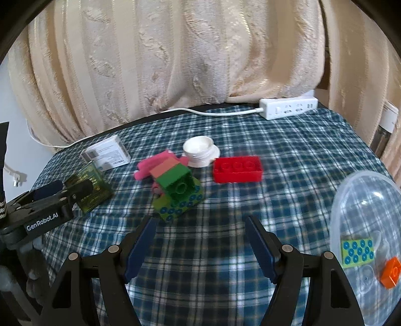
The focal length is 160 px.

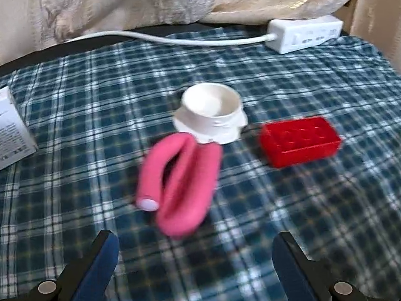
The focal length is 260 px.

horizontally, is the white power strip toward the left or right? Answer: Right.
